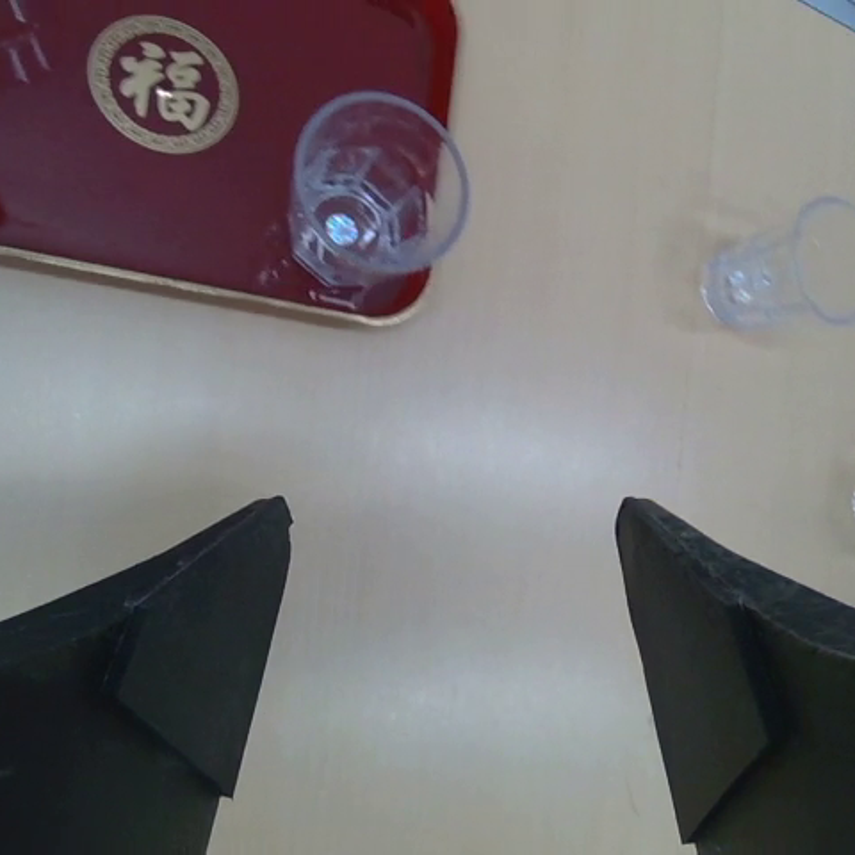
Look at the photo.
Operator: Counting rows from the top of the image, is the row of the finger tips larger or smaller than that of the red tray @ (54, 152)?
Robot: Larger
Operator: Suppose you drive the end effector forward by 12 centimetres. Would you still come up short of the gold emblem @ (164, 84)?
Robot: Yes
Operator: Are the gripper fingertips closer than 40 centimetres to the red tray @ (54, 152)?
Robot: Yes
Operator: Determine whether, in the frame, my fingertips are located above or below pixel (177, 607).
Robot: Above
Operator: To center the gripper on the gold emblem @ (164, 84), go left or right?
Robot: Left
